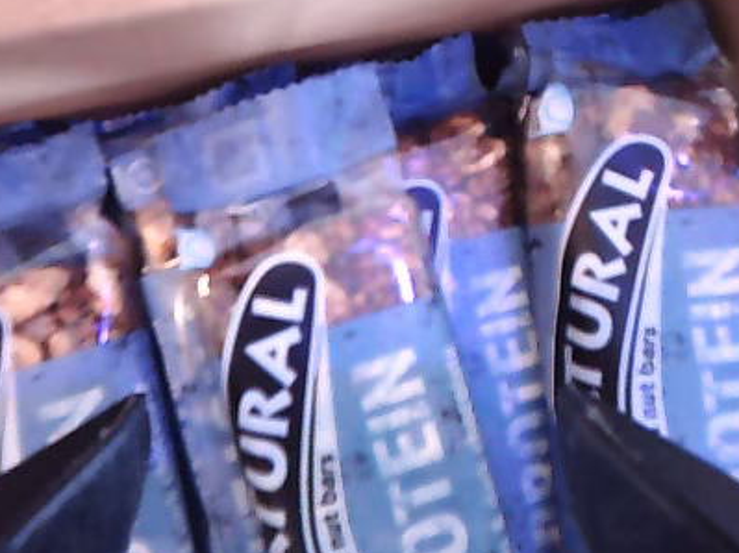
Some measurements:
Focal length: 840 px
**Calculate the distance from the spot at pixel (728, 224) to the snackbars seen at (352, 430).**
3.0 inches.

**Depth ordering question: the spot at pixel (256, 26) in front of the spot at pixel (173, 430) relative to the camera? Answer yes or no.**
Yes.

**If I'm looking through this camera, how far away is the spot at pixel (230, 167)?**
5.7 inches.

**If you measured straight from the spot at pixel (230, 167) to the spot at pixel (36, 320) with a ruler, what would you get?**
1.7 inches.

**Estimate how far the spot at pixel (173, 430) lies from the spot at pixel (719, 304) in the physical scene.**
3.9 inches.

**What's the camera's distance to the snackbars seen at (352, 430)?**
5.4 inches.

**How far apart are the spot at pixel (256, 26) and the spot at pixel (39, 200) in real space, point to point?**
2.2 inches.

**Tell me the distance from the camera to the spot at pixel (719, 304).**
5.9 inches.

